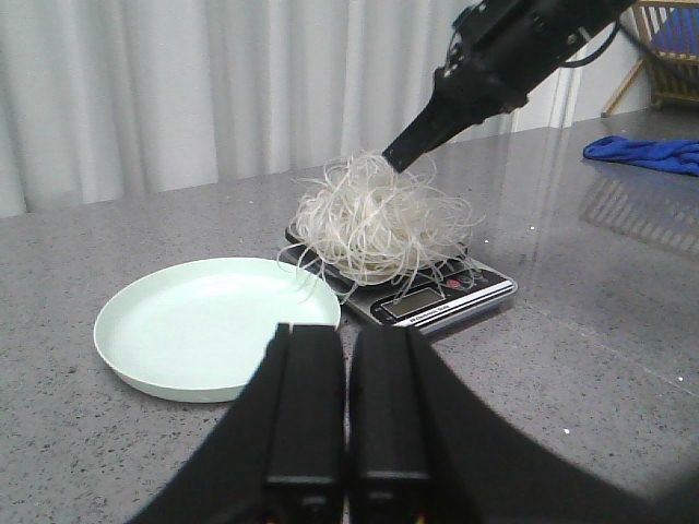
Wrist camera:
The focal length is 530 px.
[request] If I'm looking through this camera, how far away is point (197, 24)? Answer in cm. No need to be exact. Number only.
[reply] 69
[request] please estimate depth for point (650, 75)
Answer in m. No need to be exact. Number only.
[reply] 1.34
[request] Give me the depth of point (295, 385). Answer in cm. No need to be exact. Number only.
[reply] 9
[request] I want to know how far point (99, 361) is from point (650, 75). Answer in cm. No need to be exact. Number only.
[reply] 141
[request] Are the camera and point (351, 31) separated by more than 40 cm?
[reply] yes
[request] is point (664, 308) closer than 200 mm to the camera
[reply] no
